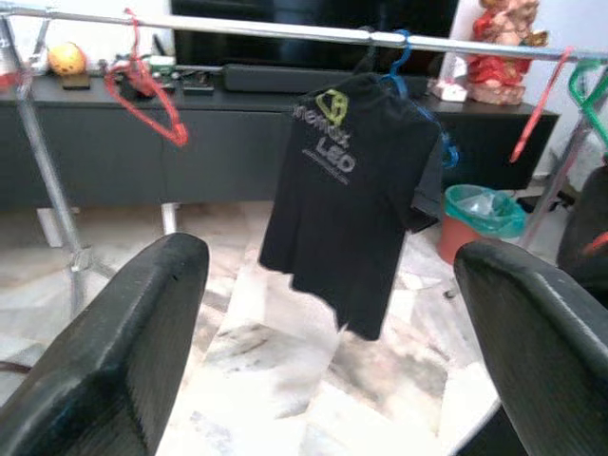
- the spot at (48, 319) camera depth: 106 cm.
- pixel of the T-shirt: (348, 189)
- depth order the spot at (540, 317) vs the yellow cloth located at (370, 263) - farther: No yellow cloth in view.
